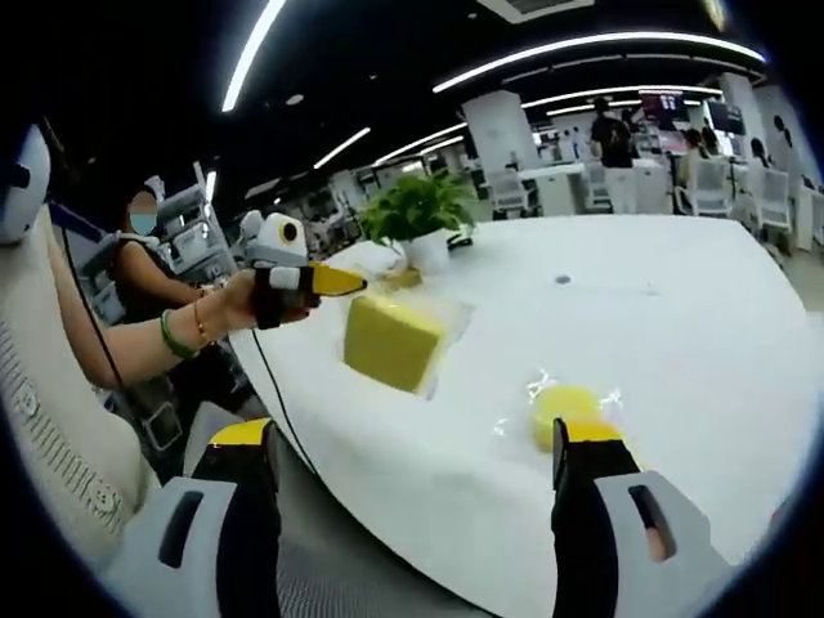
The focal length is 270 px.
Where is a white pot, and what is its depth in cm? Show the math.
Location: (428, 251)
Opposite edges: (408, 261), (447, 248)
Apparent size = sqrt((447 - 408)^2 + (261 - 248)^2) = 41 px
True size ≈ 13.2 cm
Distance = focal length * true size / apparent size = 270 * 13.2 / 41 = 86.9 cm
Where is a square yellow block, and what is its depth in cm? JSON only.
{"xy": [390, 344], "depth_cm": 22.8}
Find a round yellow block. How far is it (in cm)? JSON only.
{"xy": [561, 402], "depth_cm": 25.9}
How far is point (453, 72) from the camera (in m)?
2.965
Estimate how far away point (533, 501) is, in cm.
20.2
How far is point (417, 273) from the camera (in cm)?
82.3
